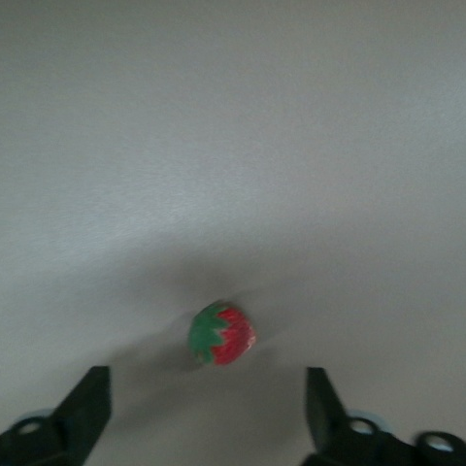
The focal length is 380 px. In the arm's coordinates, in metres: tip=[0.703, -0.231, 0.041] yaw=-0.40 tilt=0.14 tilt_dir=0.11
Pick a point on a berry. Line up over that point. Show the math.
Berry: pixel (222, 333)
Spot straight below the gripper: (205, 358)
Gap right in the picture ~ 0.009 m
Gap up in the picture ~ 0.012 m
Picture right, in the arm's axes = (cos(yaw), sin(yaw)) = (cos(-0.40), sin(-0.40)) = (0.921, -0.389)
Picture up, in the arm's axes = (-sin(yaw), cos(yaw)) = (0.389, 0.921)
Move = gap right * picture right + gap up * picture up = 0.009 * (0.921, -0.389) + 0.012 * (0.389, 0.921) = (0.013, 0.008) m
Target = tip + move = (0.703, -0.231) + (0.013, 0.008) = (0.716, -0.223) m
Length of the move = sqrt(0.013**2 + 0.008**2) = 0.015 m
Lined up already (within 0.02 m)? 0.015 < 0.02, so yes
